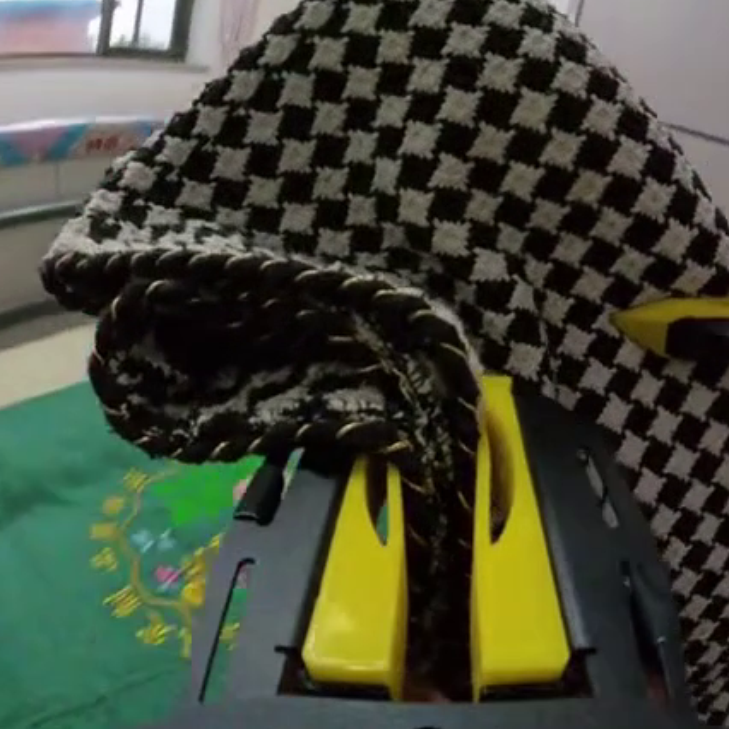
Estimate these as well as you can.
**Question:** What distance is point x=88, y=414 from the camera at?
**Answer:** 308 millimetres

**Question:** Give me the range from the camera to point x=77, y=515.
**Answer:** 241 millimetres

**Question:** Work out how far point x=88, y=534 is from the camera's viewpoint.
**Answer:** 233 millimetres

